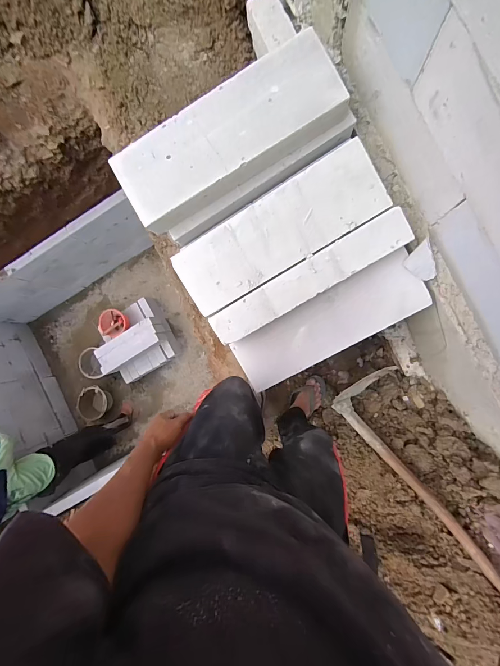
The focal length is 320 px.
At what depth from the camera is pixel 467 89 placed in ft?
1.80

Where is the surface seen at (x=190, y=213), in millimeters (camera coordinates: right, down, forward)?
(-160, -321, 862)

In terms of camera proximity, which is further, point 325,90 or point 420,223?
point 420,223

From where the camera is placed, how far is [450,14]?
1.691ft

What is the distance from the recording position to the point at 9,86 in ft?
4.69

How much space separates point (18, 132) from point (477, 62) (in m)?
1.86

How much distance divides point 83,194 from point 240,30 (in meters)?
1.34

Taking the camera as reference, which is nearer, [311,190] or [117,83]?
[311,190]

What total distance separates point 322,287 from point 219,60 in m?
0.95

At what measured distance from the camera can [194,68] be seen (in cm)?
117.9

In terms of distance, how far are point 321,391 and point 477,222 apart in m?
0.74

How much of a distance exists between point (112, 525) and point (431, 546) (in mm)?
1012

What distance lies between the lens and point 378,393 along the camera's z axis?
117.3 cm

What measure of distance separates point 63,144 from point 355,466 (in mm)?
1999

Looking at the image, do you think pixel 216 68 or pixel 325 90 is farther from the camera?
pixel 216 68

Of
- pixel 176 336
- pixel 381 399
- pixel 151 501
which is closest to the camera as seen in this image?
pixel 151 501

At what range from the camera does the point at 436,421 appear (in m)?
1.10

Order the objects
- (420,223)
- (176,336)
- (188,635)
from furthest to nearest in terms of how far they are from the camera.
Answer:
1. (176,336)
2. (420,223)
3. (188,635)

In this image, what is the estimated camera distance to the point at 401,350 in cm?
116.1

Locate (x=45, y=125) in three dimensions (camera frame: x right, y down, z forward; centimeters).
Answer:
(-97.7, -99.1, 153.8)

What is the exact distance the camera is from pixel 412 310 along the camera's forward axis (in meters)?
0.91

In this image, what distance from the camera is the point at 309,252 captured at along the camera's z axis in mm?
853

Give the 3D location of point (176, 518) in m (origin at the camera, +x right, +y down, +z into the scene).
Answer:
(-0.087, 0.218, 0.378)
